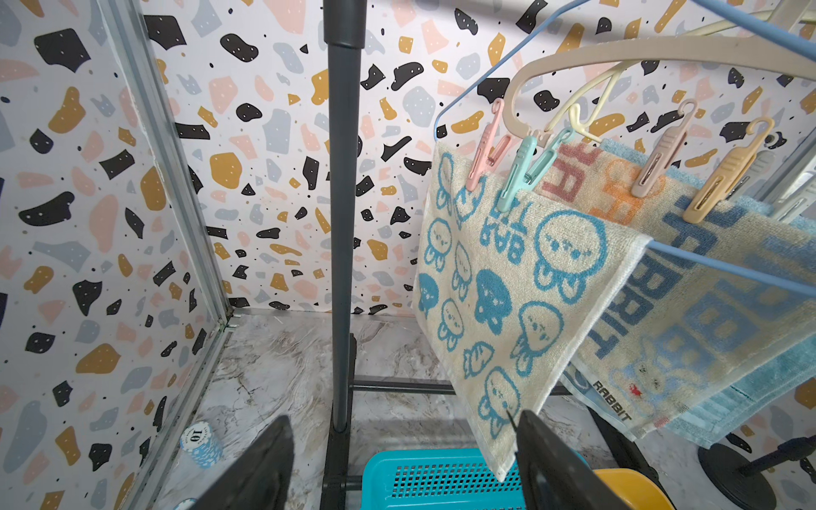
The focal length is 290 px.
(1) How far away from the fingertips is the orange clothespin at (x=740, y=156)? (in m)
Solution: 0.316
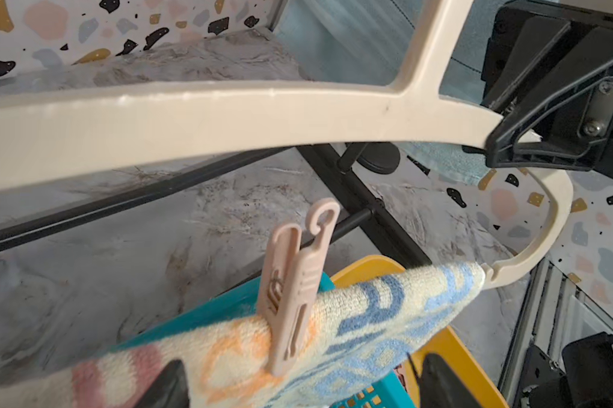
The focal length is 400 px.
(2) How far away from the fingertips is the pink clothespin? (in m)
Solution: 0.050
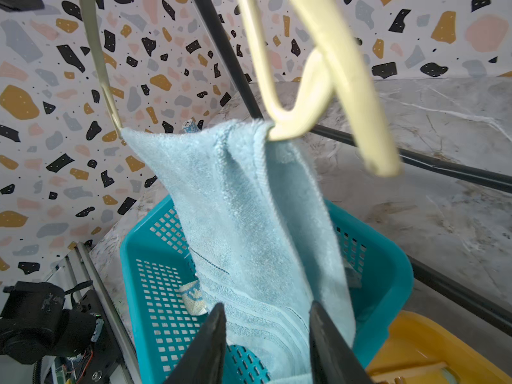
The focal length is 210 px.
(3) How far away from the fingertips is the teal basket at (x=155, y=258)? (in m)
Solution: 0.349
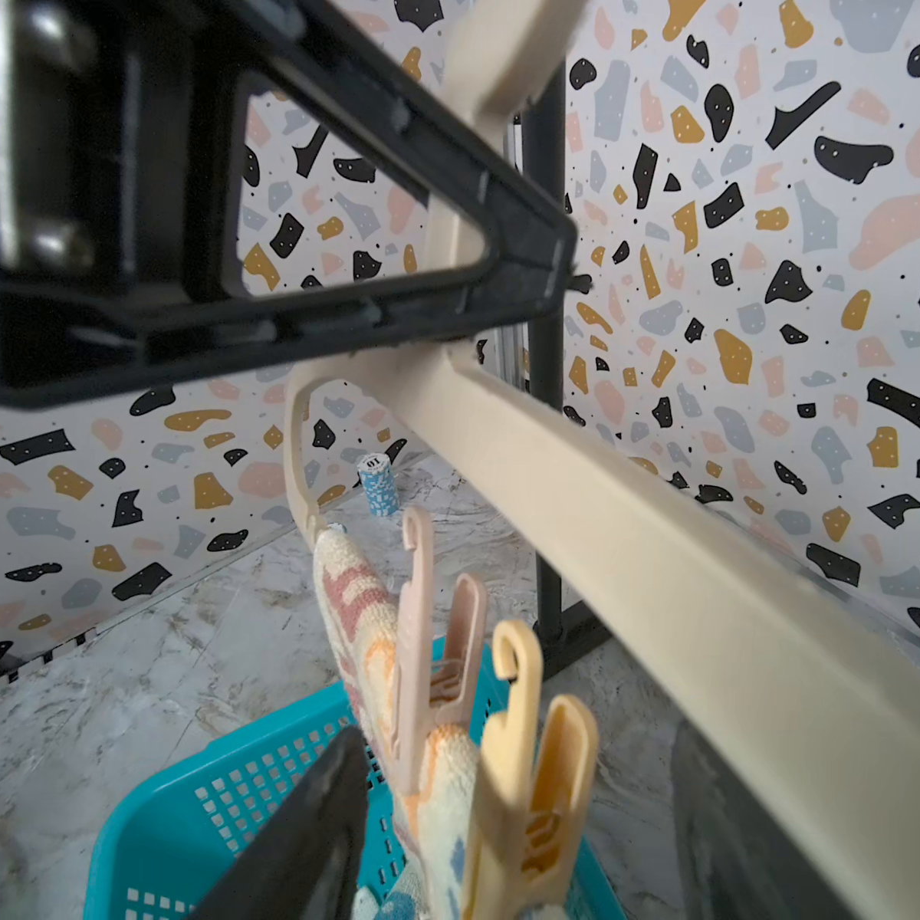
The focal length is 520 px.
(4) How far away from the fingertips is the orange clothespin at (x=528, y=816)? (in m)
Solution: 0.010
